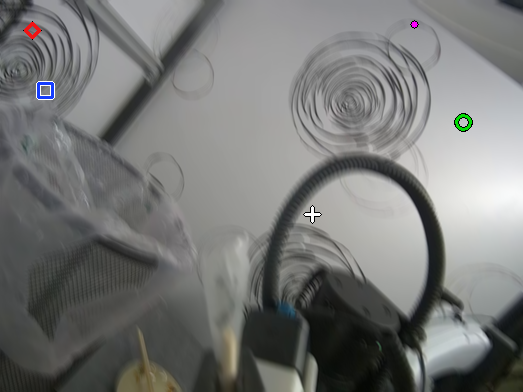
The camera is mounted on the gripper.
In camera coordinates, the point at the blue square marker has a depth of 0.556m.
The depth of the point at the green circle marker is 0.764m.
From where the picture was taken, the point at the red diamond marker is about 0.463m away.
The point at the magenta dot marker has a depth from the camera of 0.775m.
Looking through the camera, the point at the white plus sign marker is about 0.778m away.
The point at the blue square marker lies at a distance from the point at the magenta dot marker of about 0.862m.
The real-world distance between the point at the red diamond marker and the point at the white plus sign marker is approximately 0.684m.
